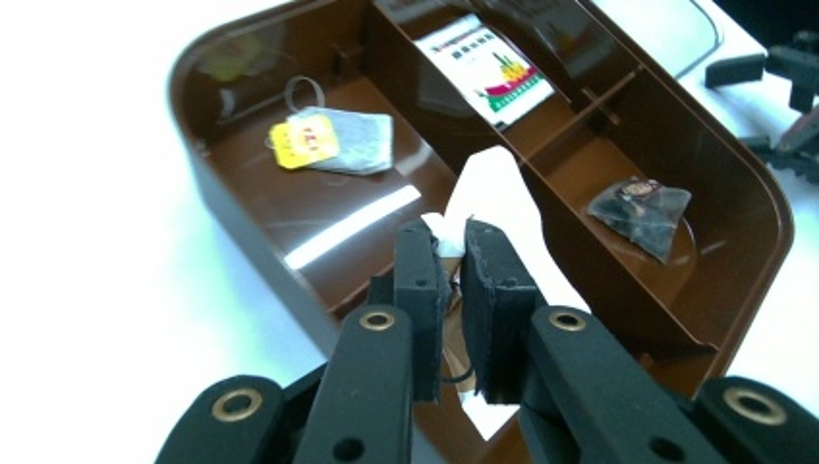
- measured distance the printed sachet at (489, 74) to the yellow-tagged tea bag at (333, 140) (mm): 124
- the dark sachet at (640, 211) distance to camera (mm): 252
- nearer item, the yellow-tagged tea bag vs the printed sachet at (489, 74): yellow-tagged tea bag
- breadth of the dark sachet at (640, 211) (mm): 48
